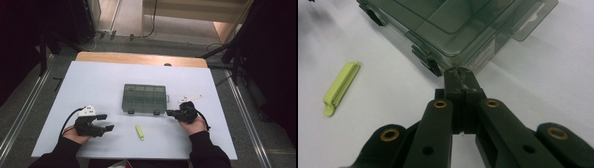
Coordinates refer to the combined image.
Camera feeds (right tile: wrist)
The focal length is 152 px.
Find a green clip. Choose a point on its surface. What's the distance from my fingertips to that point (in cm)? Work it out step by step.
Where the fingertips would meet: pixel (457, 92), depth: about 11.2 cm
Green clip: pixel (341, 86), depth: about 16.7 cm
Forward = object depth - fingertip depth = 16.7 - 11.2 = 5.5 cm
Right of the fingertips: about -12.5 cm
Down from the fingertips: about -0.4 cm
Distance = sqrt(forward^2 + right^2 + down^2) = sqrt(5.5^2 + (-12.5)^2 + (-0.4)^2) = 13.7 cm
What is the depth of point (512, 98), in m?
0.123
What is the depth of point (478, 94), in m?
0.080
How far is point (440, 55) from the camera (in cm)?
10.8
